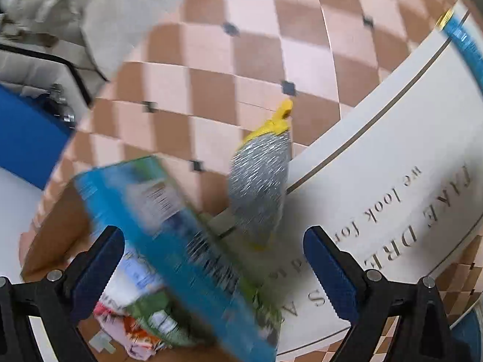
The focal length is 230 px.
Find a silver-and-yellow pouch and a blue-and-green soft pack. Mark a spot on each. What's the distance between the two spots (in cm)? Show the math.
Silver-and-yellow pouch: at (260, 185), depth ≈ 18.0 cm
Blue-and-green soft pack: at (181, 244), depth ≈ 18.6 cm
Difference in the image plane ≈ 8.5 cm
Depth difference = 18.6 − 18.0 = 0.6 cm
Straight-line distance = √(difference in the image plane² + depth difference²) = √(8.5² + 0.6²) = 8.5 cm
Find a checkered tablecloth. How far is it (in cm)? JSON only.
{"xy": [248, 42], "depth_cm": 18.8}
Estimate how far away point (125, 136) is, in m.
0.243
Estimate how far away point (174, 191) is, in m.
0.227
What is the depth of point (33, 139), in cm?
59.6
